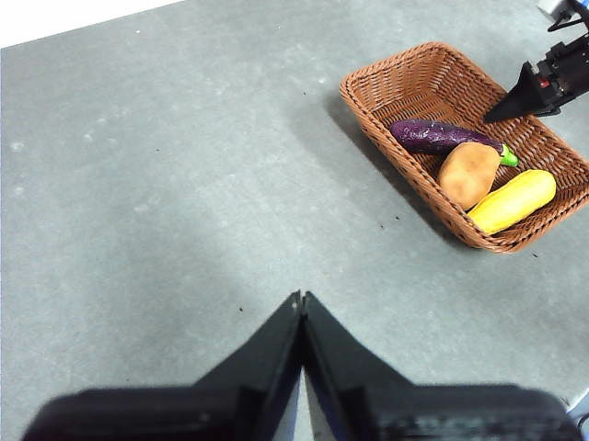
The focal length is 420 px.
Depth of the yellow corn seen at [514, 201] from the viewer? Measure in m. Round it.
roughly 0.47 m

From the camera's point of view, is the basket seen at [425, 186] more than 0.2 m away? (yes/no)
yes

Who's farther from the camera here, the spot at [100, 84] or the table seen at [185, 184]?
the spot at [100, 84]

